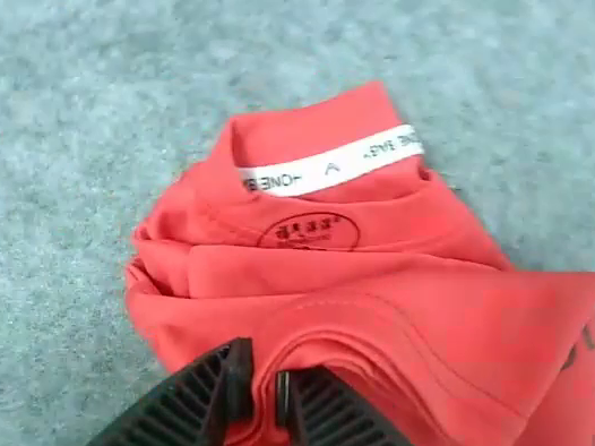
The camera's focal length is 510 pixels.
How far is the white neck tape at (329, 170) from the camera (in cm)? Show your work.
Actual span ≈ 5.5 cm
Edge pixels: (248, 188), (419, 141)
Apparent span = √((419 - 248)² + (188 - 141)²) = 177 px
Distance from the camera = focal length · actual span / apparent span = 510 · 5.5 / 177 = 15.8 cm
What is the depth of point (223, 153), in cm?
14.1
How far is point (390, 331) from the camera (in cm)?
12.7
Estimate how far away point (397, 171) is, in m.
0.151
